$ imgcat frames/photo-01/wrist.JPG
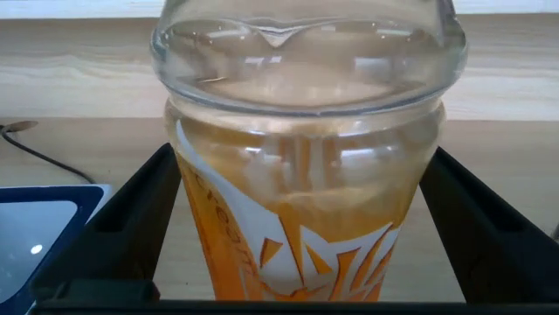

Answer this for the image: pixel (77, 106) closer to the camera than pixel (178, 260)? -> No.
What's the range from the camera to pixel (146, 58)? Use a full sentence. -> Measured from the camera, pixel (146, 58) is 38.6 centimetres away.
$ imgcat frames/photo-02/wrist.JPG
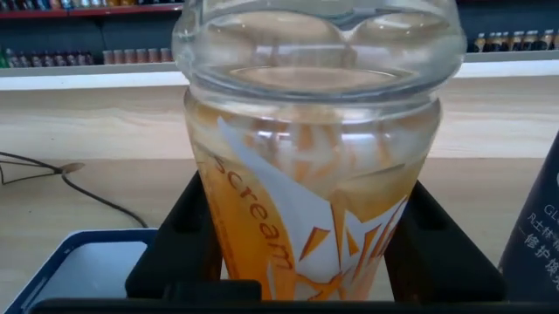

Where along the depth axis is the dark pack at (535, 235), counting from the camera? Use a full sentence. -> The dark pack at (535, 235) appears at a camera distance of 13.3 centimetres.
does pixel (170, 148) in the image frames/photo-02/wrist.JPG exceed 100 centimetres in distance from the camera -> No.
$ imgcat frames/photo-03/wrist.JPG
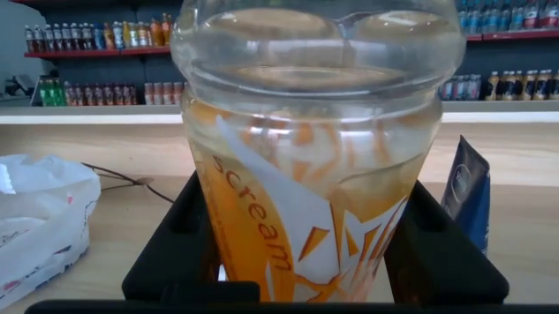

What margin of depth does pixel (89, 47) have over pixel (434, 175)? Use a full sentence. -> Along the optical axis, pixel (89, 47) is offset behind pixel (434, 175) by 132.0 centimetres.
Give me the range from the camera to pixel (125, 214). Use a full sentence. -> The range from the camera to pixel (125, 214) is 51.0 centimetres.
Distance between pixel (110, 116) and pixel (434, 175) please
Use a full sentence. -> The straight-line distance between pixel (110, 116) and pixel (434, 175) is 67.3 centimetres.
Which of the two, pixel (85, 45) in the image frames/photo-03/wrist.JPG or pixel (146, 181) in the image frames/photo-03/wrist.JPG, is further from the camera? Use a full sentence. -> Out of pixel (85, 45) in the image frames/photo-03/wrist.JPG and pixel (146, 181) in the image frames/photo-03/wrist.JPG, the one further from the camera is pixel (85, 45) in the image frames/photo-03/wrist.JPG.
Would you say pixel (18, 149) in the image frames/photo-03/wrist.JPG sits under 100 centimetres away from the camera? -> Yes.
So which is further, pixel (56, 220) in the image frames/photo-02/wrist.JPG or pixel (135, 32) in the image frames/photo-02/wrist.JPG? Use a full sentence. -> Given pixel (56, 220) in the image frames/photo-02/wrist.JPG and pixel (135, 32) in the image frames/photo-02/wrist.JPG, the farther one from the lens is pixel (135, 32) in the image frames/photo-02/wrist.JPG.
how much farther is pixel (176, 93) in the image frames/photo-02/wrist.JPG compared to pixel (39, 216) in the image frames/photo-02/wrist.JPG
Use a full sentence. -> Subtracting the depth of pixel (39, 216) in the image frames/photo-02/wrist.JPG from that of pixel (176, 93) in the image frames/photo-02/wrist.JPG gives 8.5 centimetres.
